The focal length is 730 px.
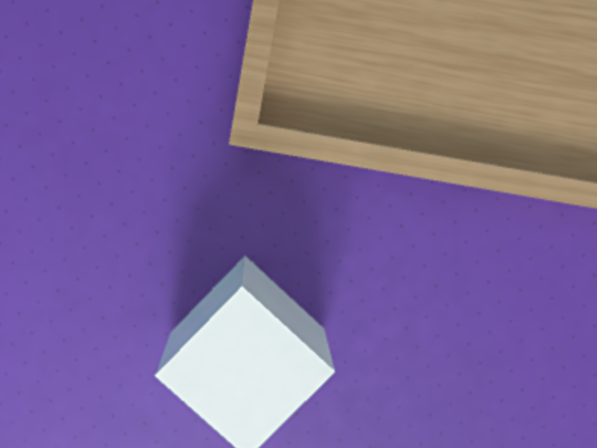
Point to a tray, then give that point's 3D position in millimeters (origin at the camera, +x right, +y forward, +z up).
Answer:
(550, 42), at (81, 239, 59)

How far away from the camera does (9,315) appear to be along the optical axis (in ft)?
0.823

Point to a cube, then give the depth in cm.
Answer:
(246,357), 21.8 cm

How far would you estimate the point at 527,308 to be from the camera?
0.850 feet

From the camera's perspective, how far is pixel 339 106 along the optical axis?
0.239 metres

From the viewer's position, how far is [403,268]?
0.254 metres

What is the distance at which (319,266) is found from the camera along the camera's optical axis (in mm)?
253

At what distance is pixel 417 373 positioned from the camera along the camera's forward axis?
0.262 m

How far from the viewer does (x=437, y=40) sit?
0.237m

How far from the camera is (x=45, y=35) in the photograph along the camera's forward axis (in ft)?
0.765
